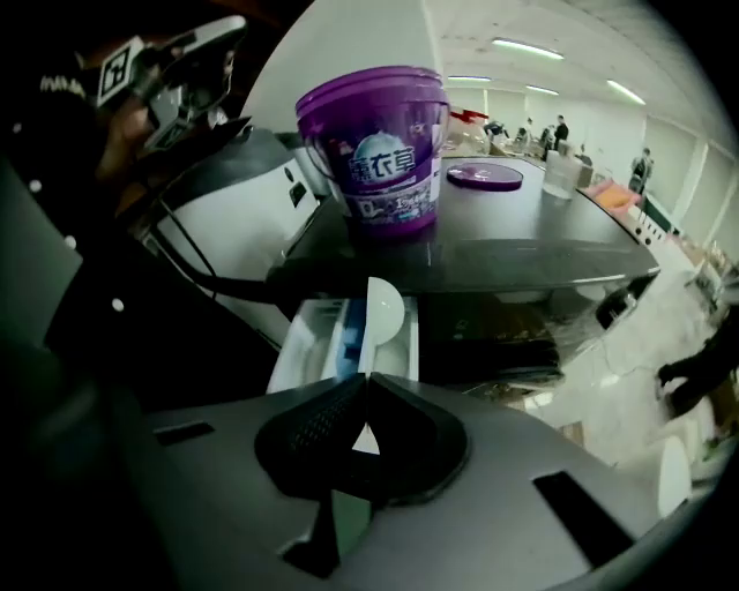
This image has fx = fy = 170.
Prompt: Is point (400,182) more in the foreground than point (393,237)? (Y/N)
Response: Y

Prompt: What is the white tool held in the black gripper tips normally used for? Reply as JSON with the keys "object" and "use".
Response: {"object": "scoop", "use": "scooping up and transferring powder or other loose material"}

Prompt: How far away from the viewer does the open drawer at (304,348) sit?
Response: 21.7 centimeters or so.

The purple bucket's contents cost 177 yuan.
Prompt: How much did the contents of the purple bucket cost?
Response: The contents of the purple bucket cost 177 yuan.

Prompt: Depth to point (492,296), please.
Response: Estimated at 13.7 centimeters.

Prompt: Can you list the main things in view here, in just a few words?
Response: Purple bucket, purple lid, white scoop, gripper, drawer, people, ceiling lights

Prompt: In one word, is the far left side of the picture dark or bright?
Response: Dark

Prompt: Could you work out the distance between point (506,222) and the open drawer at (304,348)?
Response: Estimated: 31.3 centimeters.

